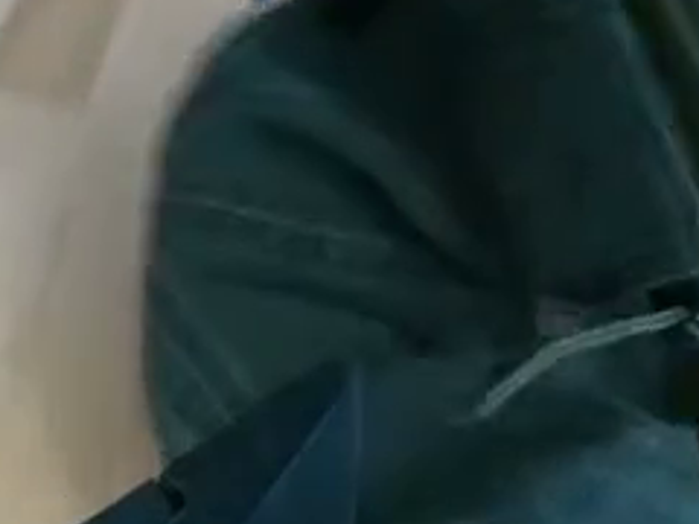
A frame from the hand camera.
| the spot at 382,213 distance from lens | 23.2 cm |
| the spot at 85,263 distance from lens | 22.7 cm |
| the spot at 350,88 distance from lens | 23.9 cm |
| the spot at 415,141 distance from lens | 23.3 cm |
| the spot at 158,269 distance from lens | 22.3 cm |
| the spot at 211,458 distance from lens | 8.0 cm |
